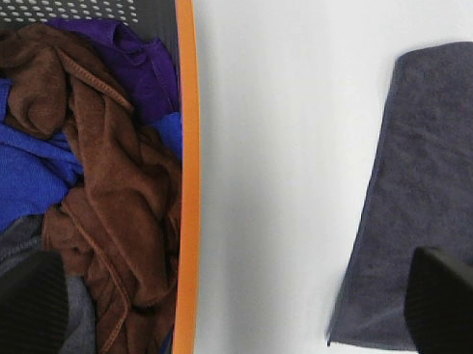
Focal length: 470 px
- What's the approach-axis offset to the dark grey towel near <458, 184> from the fingertips?
- About 13 inches.
- What's the approach-axis offset to the brown cloth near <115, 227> from the fingertips?
- About 8 inches.
- How far is the brown cloth laterally from where the fingertips are?
- About 3 inches left.
